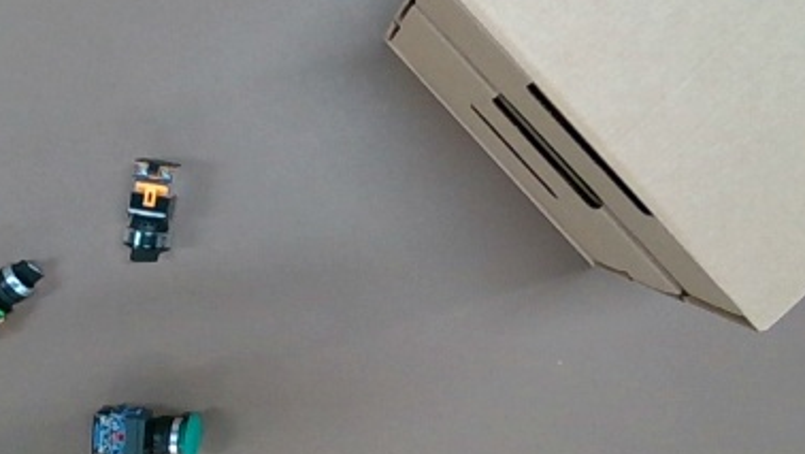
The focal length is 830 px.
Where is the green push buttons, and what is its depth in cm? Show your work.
Location: (145, 435)
Endpoints: (92, 433), (201, 433)
Apparent span = 201 - 92 = 109 px
True span: about 8.2 cm
Depth = focal length * true span / apparent span = 830 * 8.2 / 109 = 62.4 cm
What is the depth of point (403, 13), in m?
0.514
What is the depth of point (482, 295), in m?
0.649
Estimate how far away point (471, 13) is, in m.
0.388
